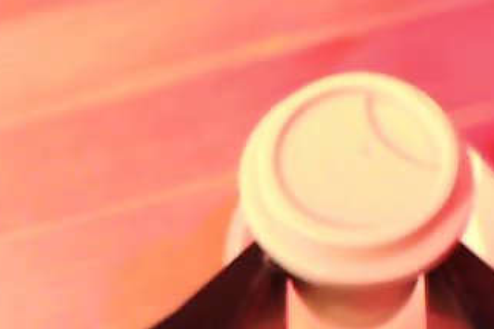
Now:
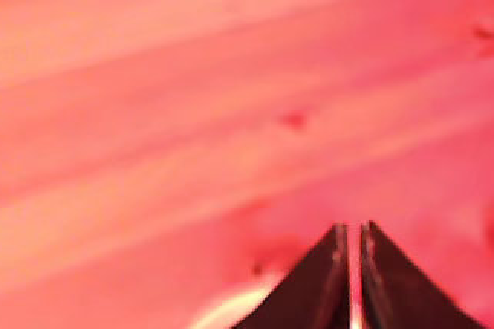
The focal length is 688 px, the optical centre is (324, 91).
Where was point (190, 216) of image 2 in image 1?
[257, 51]
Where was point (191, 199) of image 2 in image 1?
[259, 30]
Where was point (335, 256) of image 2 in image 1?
on the gripper
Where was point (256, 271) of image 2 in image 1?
hidden
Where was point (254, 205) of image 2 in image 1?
[337, 45]
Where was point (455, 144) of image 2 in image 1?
out of view
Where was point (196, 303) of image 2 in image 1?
hidden
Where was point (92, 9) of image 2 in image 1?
out of view
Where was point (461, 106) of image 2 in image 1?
out of view
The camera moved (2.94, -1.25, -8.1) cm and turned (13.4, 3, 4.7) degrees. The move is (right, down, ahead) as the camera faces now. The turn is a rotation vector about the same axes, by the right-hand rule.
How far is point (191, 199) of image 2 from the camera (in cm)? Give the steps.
Match in image 1: (259, 30)
Lens distortion: small
Corrected for the turn = (259, 30) rotated by (-13.4, -3, -4.7) degrees = (223, 199)
Disparity in x = 223 - 191 = 32 px
Pixels from centre = 223 - 324 = -101 px
Depth = (focal length · move right - pixels from centre · move ahead) / disparity = (688 · 2.94 - (-101) · (-8.1)) / 32 = (2022.72 - 818.1) / 32 = 1204.62 / 32 = 37.6 cm
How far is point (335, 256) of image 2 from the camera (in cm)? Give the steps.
Match in image 1: it moves with the camera, so can't triangulate
Depth ≈ 11.1 cm
